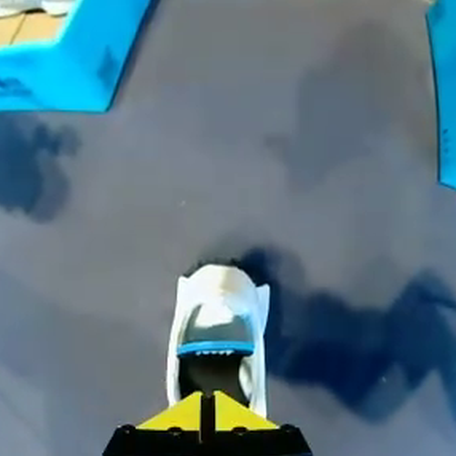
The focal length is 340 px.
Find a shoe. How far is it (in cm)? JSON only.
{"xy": [220, 318], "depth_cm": 24.9}
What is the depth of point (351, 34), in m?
0.335
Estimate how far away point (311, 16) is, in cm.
33.8
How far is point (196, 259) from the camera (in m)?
0.350
